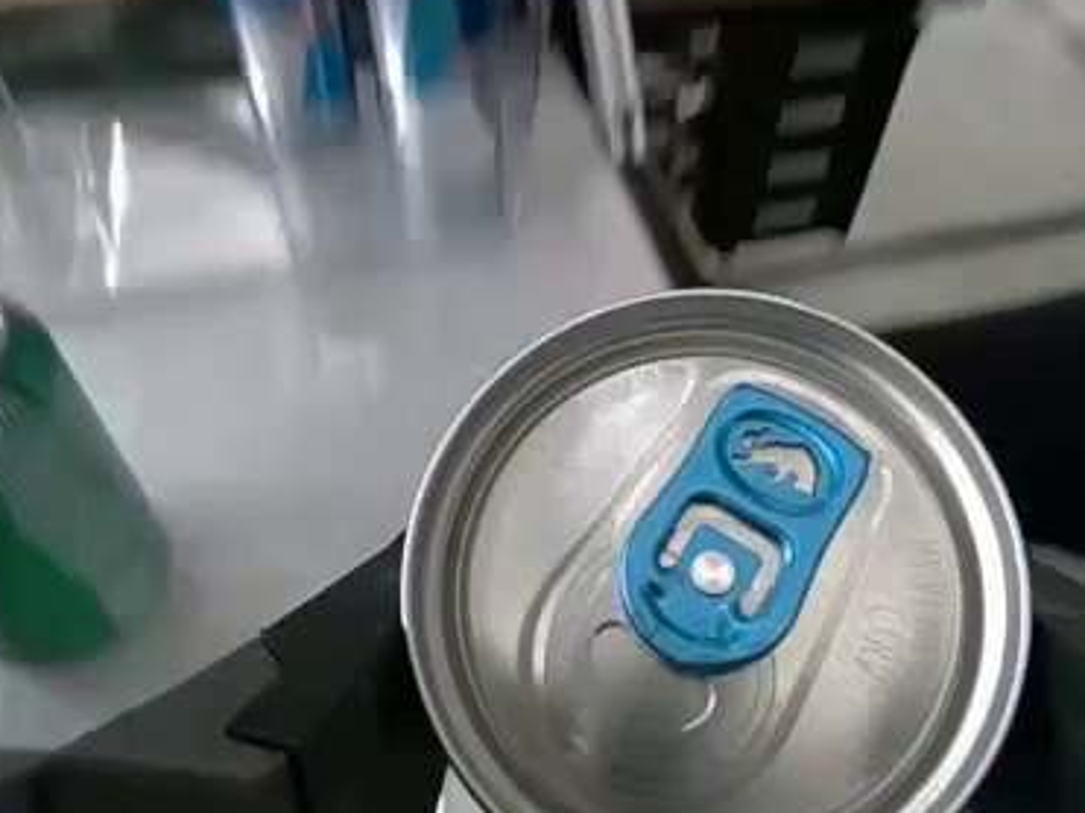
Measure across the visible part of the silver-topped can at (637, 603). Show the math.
True size ≈ 5.3 cm
Opposite edges: (405, 603), (1027, 603)
Size in pixels = 1027 − 405 = 622 px
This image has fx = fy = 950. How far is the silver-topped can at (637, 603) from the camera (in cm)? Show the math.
Depth = focal length × true size / size in pixels = 950 × 5.3 / 622 = 8.1 cm
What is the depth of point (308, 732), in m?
0.061
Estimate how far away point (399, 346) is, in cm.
39.5
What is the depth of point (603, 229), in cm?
44.9
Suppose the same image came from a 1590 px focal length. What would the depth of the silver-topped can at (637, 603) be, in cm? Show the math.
Depth = focal length × true size / size in pixels = 1590 × 5.3 / 622 = 13.5 cm
